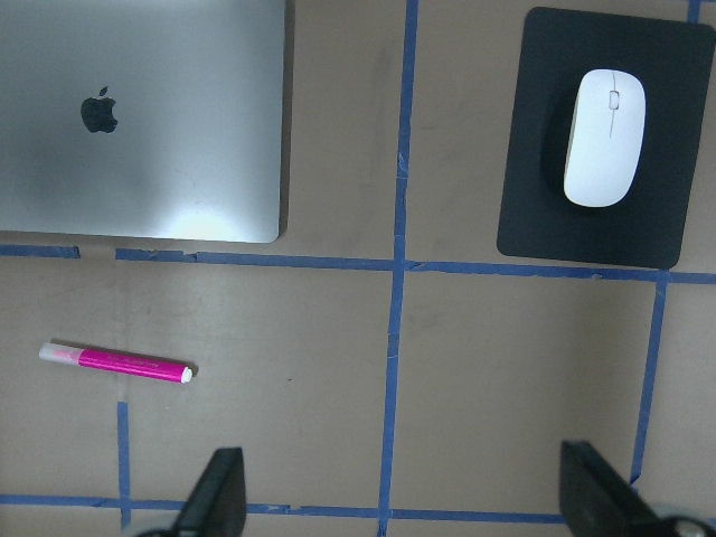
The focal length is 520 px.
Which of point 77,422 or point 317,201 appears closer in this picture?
point 317,201

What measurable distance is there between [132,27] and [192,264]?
7.87 inches

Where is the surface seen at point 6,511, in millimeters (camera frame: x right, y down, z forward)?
(-342, 235, 498)

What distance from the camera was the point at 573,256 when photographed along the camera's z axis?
461 millimetres

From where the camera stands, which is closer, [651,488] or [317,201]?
[317,201]

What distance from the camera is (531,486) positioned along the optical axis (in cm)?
49.7

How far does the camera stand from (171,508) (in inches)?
19.62

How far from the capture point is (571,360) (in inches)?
18.78

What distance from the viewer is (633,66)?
0.44m

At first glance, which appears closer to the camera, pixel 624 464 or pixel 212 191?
pixel 212 191

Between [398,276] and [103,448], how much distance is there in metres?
0.32

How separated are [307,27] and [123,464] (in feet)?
1.41

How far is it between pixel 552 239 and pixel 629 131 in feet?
0.35

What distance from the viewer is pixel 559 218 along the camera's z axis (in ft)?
1.50

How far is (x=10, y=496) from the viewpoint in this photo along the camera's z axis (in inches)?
19.52

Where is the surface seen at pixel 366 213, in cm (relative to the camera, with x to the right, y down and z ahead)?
(0.5, -4.8, 45.4)

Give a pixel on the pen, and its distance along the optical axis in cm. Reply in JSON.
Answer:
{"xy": [115, 361], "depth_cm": 46.7}

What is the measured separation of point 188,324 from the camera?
470 mm
